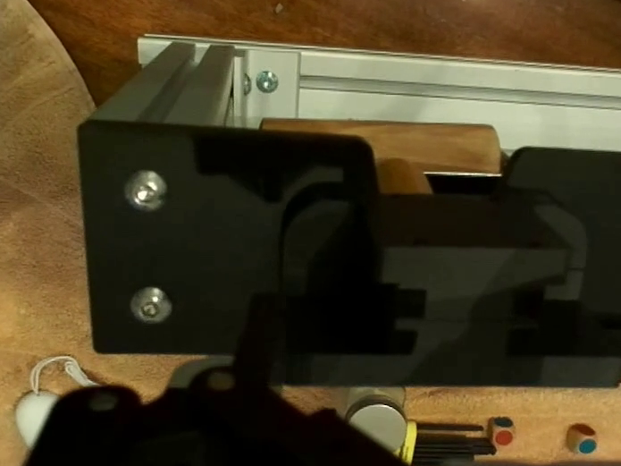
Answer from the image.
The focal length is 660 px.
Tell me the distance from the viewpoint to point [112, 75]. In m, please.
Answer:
0.453 m
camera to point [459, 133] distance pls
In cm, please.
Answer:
31.3 cm
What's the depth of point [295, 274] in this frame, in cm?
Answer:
21.2 cm
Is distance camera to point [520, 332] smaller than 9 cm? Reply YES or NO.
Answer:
NO
